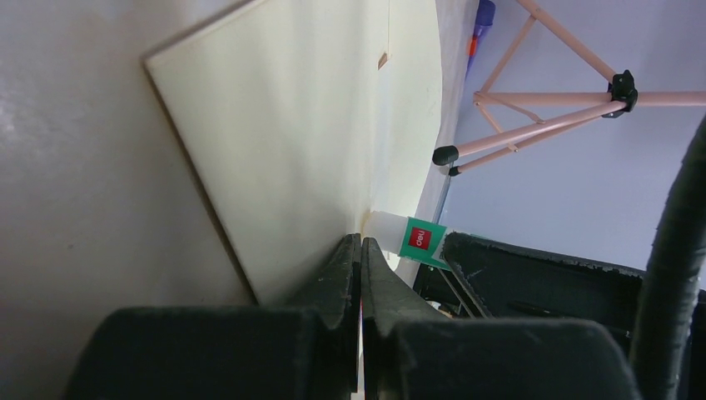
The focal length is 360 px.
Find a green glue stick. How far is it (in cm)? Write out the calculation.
Pixel: (408, 237)
Endpoints: (403, 256), (415, 218)
Size in pixels = √((415 - 403)² + (256 - 218)²) = 40 px
Physical size ≈ 1.8 cm
Depth = focal length × physical size / size in pixels = 360 × 1.8 / 40 = 16.2 cm
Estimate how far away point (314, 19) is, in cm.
8.6
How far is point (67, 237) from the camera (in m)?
0.043
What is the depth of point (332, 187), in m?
0.121
